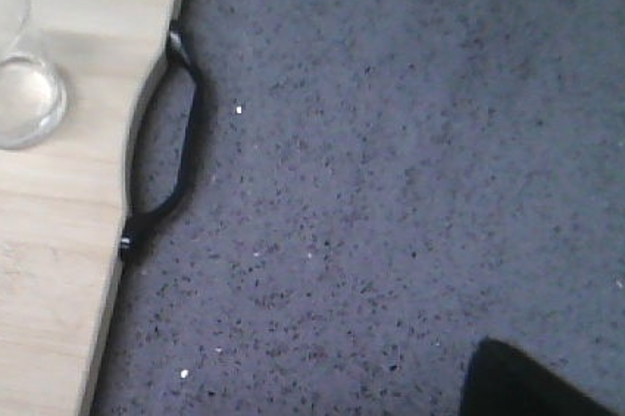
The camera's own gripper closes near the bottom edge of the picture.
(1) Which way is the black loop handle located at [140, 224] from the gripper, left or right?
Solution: left
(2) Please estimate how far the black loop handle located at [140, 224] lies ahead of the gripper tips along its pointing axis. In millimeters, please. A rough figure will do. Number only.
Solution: 170
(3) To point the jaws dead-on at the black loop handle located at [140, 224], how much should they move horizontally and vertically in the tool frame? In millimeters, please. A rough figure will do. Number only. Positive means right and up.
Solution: -32, -40
